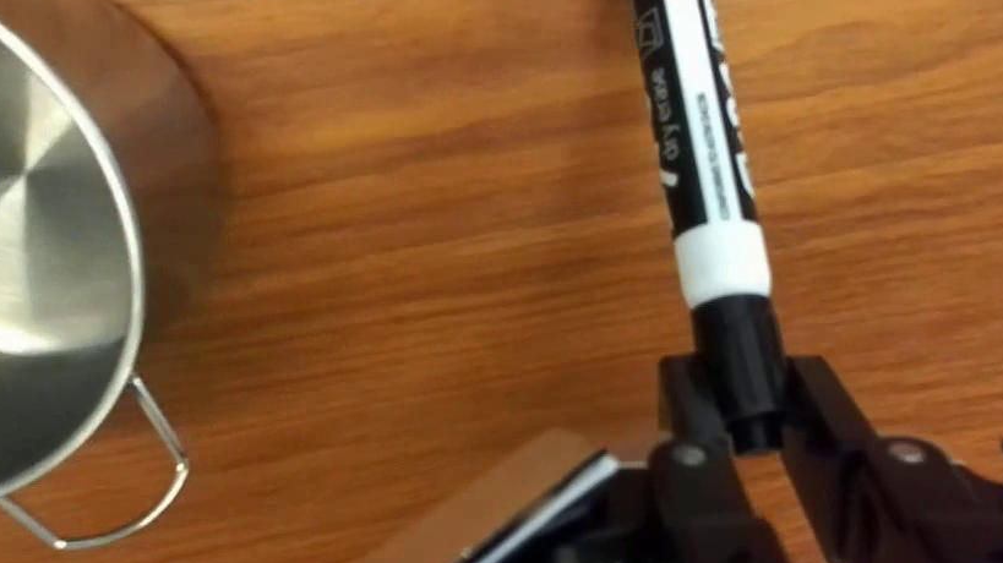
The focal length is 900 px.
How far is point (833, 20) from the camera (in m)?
0.218
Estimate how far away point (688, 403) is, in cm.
15.5
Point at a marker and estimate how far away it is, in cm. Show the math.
Pixel: (717, 235)
Opposite edges: (660, 177), (745, 160)
Span in the image = sqrt((745 - 660)^2 + (177 - 160)^2) = 87 px
True span: about 1.7 cm
Depth = focal length * true span / span in the image = 900 * 1.7 / 87 = 17.6 cm
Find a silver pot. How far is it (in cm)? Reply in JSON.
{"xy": [37, 170], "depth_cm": 20.4}
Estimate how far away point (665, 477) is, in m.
0.119
